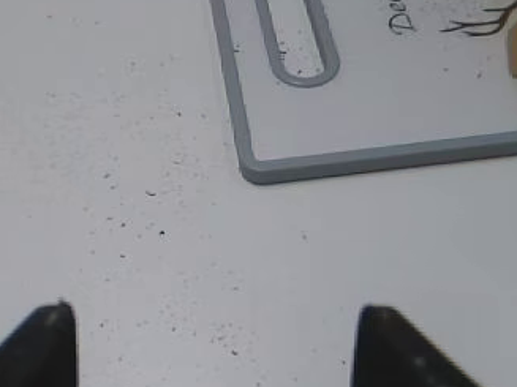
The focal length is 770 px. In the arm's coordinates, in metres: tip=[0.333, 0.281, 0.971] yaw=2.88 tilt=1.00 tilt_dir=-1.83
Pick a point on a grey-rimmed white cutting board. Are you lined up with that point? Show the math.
Grey-rimmed white cutting board: pixel (411, 92)
Going straight down, the gripper lands: below the image
Error right in the image ~ 0.112 m
Error up in the image ~ 0.243 m
Image right, in the arm's axes = (cos(yaw), sin(yaw)) = (cos(2.88), sin(2.88)) = (-0.966, 0.259)
Image up, in the arm's axes = (-sin(yaw), cos(yaw)) = (-0.259, -0.966)
Move = error right * image right + error up * image up = 0.112 * (-0.966, 0.259) + 0.243 * (-0.259, -0.966) = (-0.171, -0.206) m
Goal = tip + move = (0.333, 0.281) + (-0.171, -0.206) = (0.162, 0.075) m
Length of the move = sqrt((-0.171)**2 + (-0.206)**2) = 0.268 m
Lined up (within 0.02 m)? 0.268 >= 0.02, so no
